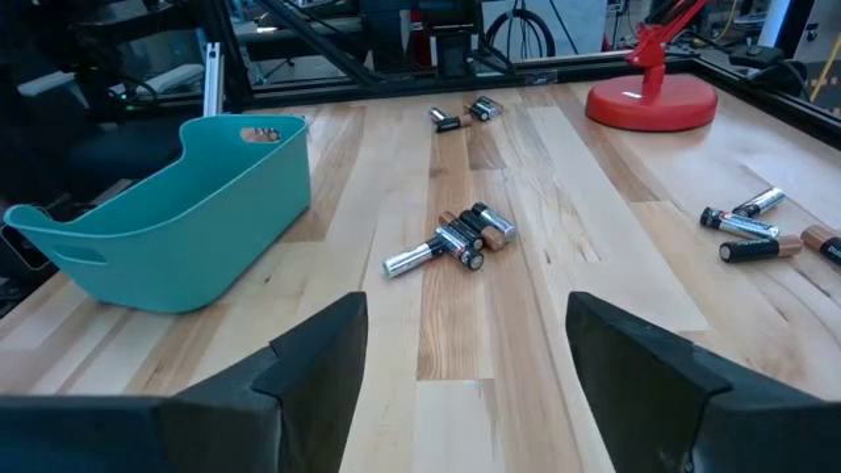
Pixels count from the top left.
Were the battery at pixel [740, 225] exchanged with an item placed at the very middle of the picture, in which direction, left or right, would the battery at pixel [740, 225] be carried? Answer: left
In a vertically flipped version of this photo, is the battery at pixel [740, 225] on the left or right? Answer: right
